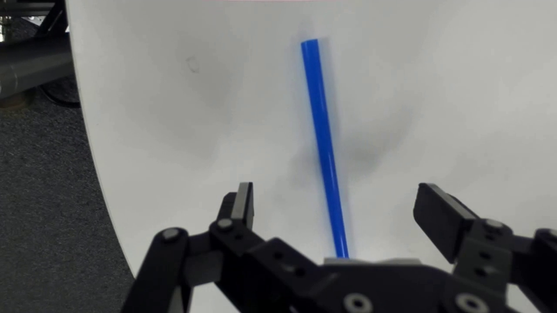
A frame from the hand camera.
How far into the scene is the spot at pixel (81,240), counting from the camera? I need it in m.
Approx. 1.242 m.
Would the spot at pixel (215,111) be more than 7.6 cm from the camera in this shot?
Yes.
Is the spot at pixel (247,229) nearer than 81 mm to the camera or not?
No.
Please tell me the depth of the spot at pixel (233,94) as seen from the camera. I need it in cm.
Approx. 16.2 cm.
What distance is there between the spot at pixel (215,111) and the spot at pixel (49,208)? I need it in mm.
Approx. 1334 mm.
